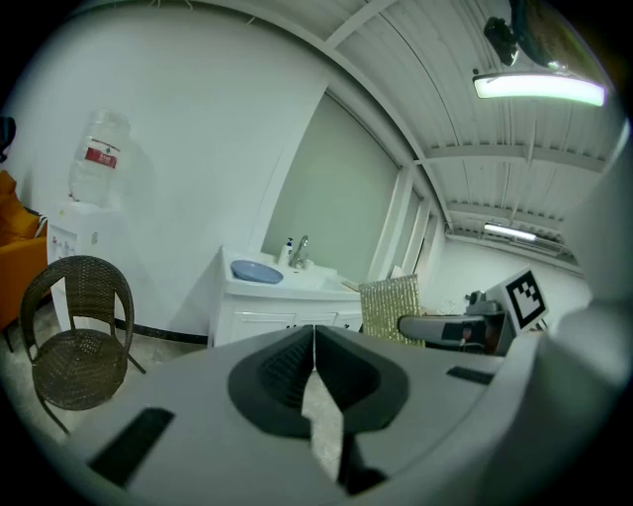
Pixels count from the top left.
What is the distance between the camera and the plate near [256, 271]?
About 0.732m
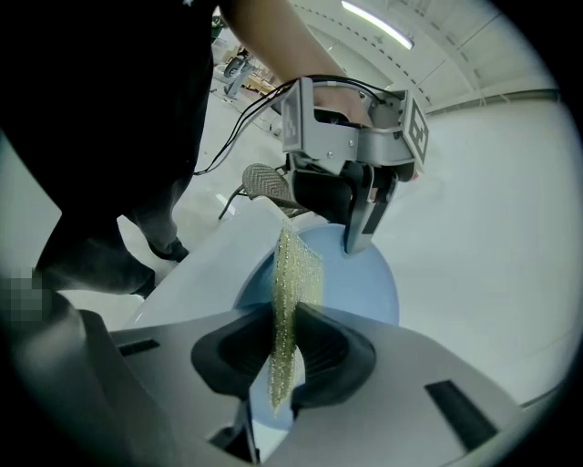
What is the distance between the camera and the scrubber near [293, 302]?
About 0.094m
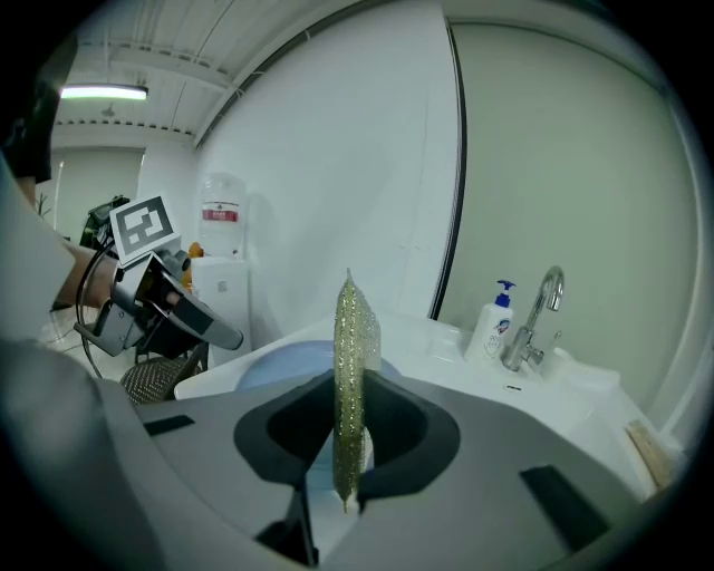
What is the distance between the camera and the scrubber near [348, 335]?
About 0.099m
